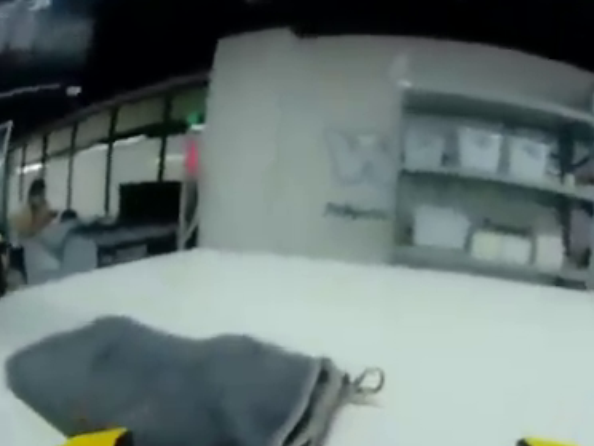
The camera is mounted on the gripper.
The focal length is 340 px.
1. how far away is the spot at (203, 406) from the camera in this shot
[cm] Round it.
22
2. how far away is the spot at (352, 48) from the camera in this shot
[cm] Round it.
294
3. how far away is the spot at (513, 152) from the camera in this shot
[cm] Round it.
191
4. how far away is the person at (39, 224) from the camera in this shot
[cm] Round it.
235
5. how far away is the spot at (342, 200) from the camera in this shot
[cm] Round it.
301
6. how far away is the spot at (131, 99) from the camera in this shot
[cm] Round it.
434
